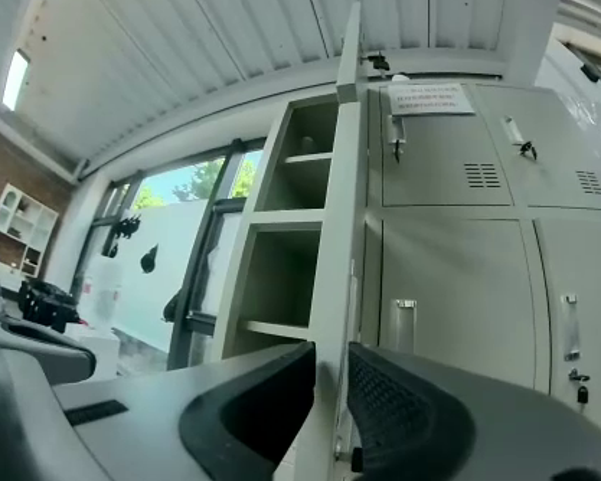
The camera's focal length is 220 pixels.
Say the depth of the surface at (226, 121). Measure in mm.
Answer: Its depth is about 1709 millimetres.
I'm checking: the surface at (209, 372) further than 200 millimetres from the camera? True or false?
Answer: false
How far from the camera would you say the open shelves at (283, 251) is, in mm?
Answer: 622 millimetres, roughly.
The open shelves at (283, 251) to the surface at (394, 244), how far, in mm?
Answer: roughly 339 millimetres
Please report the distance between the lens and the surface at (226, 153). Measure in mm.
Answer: The depth is 1961 millimetres.
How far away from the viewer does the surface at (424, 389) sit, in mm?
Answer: It's roughly 59 millimetres from the lens.
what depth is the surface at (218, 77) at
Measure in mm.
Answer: 1603 millimetres.
